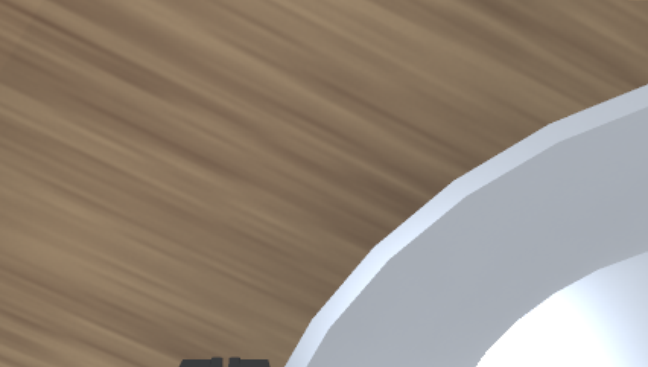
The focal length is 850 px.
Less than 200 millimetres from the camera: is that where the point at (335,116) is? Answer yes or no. Yes
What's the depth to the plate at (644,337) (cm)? It's about 15.4 centimetres away.
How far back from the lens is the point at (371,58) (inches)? Close to 5.4 inches.
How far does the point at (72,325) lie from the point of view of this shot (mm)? Looks like 153 millimetres.
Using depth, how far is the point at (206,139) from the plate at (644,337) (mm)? About 85 millimetres.
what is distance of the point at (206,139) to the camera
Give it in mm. Roughly 141 millimetres from the viewpoint.
